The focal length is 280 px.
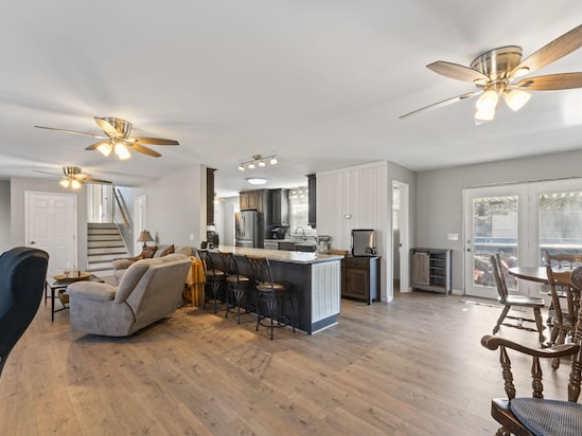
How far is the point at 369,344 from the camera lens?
3.24 meters

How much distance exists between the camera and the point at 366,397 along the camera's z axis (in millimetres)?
2237

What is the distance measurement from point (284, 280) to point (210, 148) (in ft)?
7.38

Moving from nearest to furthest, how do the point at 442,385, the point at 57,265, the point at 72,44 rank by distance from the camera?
the point at 72,44 < the point at 442,385 < the point at 57,265

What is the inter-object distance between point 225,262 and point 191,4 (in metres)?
3.54

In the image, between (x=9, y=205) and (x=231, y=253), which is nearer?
(x=231, y=253)

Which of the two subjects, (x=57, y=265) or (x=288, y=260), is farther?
(x=57, y=265)

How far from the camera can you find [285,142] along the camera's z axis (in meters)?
3.92

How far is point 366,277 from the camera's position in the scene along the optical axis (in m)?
4.93

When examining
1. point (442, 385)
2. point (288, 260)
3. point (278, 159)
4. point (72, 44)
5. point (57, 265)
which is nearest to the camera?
point (72, 44)

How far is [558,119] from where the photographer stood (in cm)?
304

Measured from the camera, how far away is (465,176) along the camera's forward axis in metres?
5.47

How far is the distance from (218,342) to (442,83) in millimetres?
3430

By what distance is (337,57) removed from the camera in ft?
6.32

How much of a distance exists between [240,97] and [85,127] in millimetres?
2046

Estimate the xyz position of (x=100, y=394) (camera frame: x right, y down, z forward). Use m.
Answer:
(-1.54, 1.43, 2.31)

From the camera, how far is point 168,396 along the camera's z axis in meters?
2.27

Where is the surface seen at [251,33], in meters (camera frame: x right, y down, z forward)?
(-0.23, -1.10, 1.68)

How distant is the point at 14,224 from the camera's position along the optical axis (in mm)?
6498

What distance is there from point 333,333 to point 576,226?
13.9 feet

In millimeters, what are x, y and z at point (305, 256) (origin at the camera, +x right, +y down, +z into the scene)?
(209, 537, 3915)

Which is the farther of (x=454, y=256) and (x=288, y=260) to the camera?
(x=454, y=256)

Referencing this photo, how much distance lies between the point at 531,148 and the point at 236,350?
199 inches
